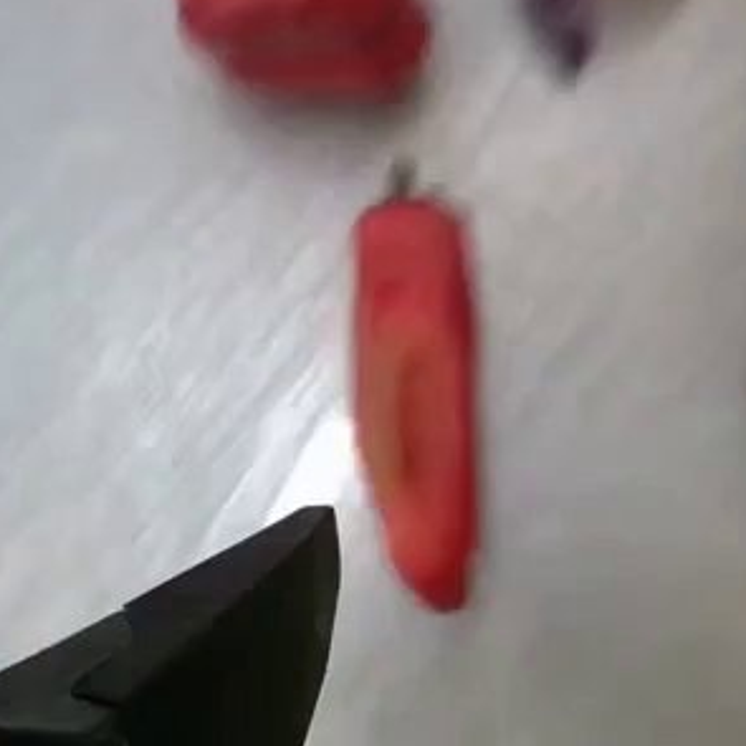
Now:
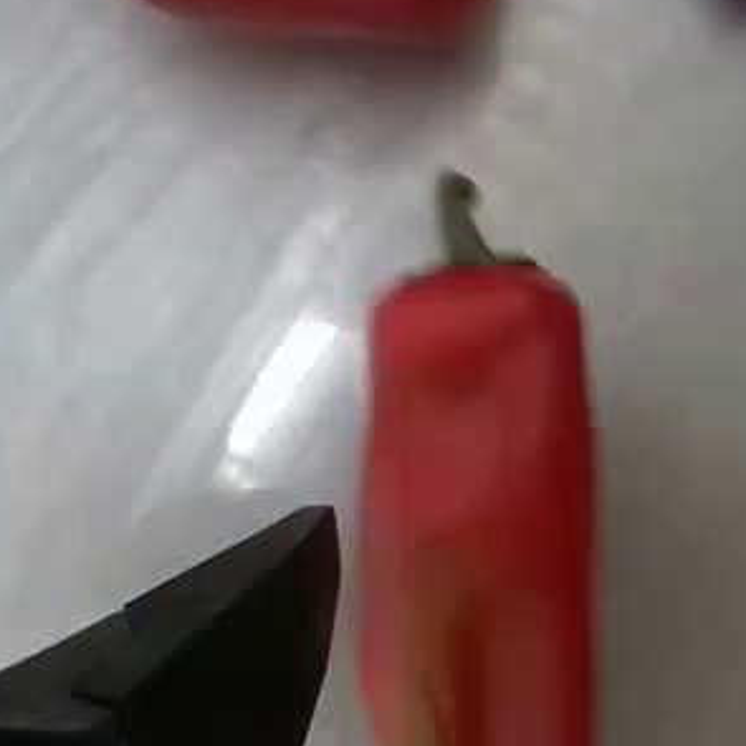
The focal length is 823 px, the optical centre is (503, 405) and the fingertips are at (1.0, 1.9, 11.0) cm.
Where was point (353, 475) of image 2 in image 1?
[346, 353]
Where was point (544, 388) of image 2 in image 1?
[444, 272]
